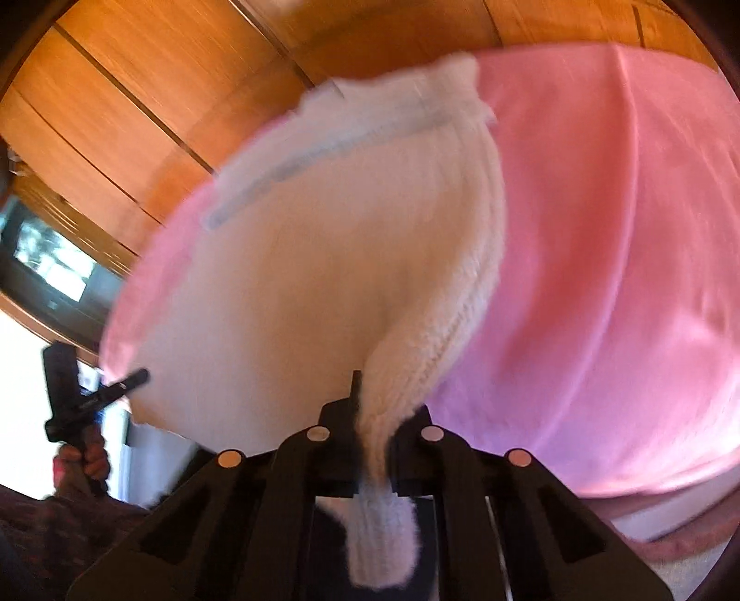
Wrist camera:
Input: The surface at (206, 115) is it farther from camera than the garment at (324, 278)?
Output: Yes
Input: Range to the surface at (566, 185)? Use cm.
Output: It's 12.3 cm away.
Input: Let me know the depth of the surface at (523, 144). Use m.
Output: Approximately 0.150 m.
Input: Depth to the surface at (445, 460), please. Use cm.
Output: That's 6.5 cm.
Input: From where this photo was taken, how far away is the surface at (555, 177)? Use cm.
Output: 12.8 cm.
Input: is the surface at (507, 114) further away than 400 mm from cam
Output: No
